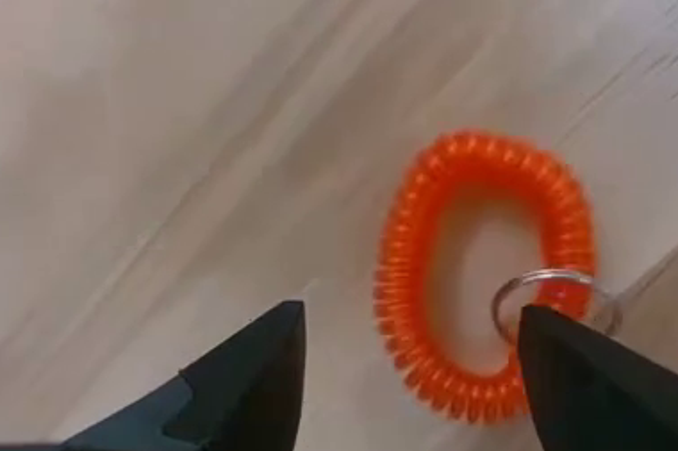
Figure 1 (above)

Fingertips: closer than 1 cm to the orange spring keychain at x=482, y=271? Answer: No.
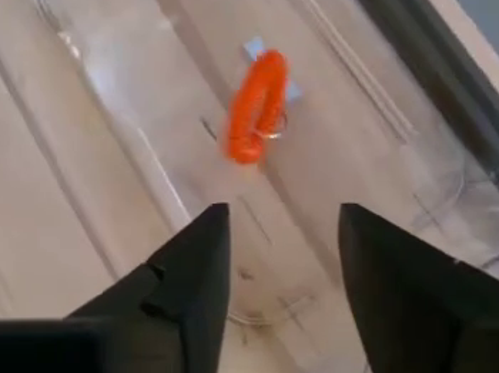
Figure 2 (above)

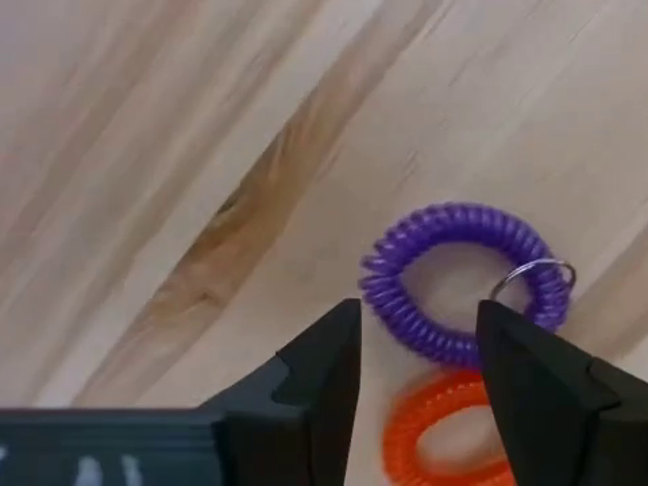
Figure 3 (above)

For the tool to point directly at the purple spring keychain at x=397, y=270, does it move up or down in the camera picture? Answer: up
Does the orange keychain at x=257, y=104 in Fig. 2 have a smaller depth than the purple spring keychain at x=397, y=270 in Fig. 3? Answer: No.
